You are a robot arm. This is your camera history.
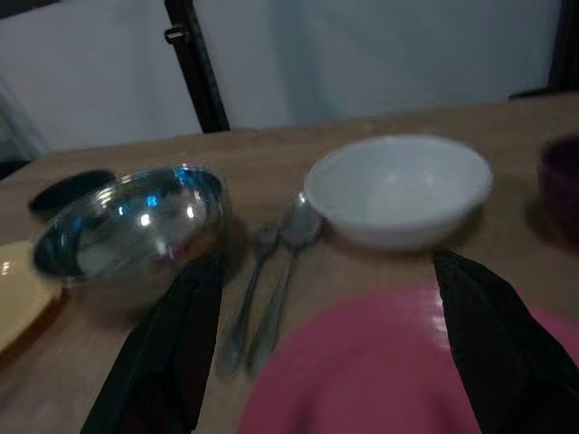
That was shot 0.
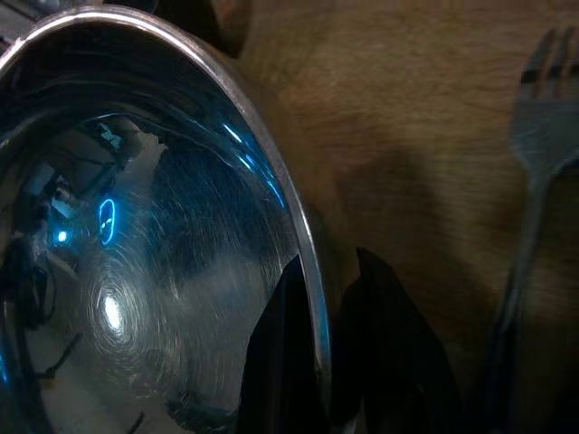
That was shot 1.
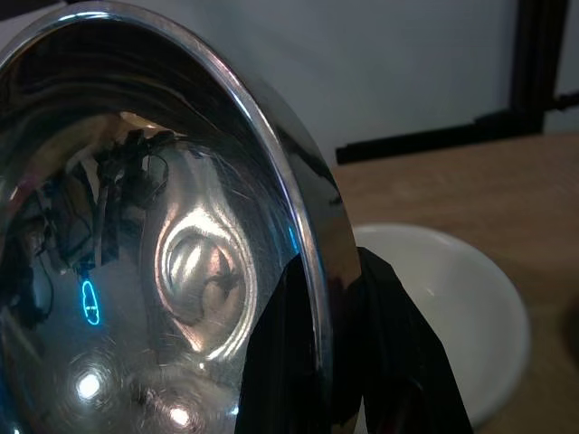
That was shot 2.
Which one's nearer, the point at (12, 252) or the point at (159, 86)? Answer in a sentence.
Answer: Looking at the point at (12, 252) and the point at (159, 86), what sits nearer the lens is the point at (159, 86).
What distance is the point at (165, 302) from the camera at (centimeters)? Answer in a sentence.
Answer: The camera is separated from the point at (165, 302) by 13.8 cm.
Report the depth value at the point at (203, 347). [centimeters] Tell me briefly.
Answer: The point at (203, 347) sits 13.1 cm from the camera.
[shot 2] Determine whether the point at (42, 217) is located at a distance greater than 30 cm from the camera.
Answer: No
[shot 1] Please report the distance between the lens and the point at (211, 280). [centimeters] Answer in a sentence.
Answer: Seen from the camera, the point at (211, 280) lies at a depth of 12.3 cm.
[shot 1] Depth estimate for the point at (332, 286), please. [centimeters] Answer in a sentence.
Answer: Looking through the camera, the point at (332, 286) is about 7.0 cm away.
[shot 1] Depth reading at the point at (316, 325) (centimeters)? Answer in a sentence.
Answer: The camera sees the point at (316, 325) at a depth of 6.9 cm.
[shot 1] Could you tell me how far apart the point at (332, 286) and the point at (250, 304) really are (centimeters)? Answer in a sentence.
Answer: Going straight from the point at (332, 286) to the point at (250, 304) covers 5.3 cm.
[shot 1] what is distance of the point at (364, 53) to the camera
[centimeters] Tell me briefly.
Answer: The point at (364, 53) is at a depth of 16.7 cm.
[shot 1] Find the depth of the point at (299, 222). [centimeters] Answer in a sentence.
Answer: Looking through the camera, the point at (299, 222) is about 6.6 cm away.
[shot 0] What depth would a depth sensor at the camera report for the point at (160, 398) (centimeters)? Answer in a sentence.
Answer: From the lens, the point at (160, 398) is about 6.7 cm away.
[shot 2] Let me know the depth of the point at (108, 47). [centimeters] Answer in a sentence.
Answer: The camera is separated from the point at (108, 47) by 10.1 cm.
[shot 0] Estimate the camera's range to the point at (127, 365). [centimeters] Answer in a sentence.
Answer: The point at (127, 365) lies at roughly 6.5 cm from the camera.
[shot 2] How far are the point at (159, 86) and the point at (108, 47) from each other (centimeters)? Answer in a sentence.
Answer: Going straight from the point at (159, 86) to the point at (108, 47) covers 1.8 cm.
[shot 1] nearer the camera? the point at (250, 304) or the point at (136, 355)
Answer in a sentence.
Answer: Looking at the point at (250, 304) and the point at (136, 355), the camera sits closer to the point at (250, 304).
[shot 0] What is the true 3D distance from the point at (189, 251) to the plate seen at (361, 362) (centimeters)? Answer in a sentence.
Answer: The actual distance between the point at (189, 251) and the plate seen at (361, 362) is close to 15.7 cm.
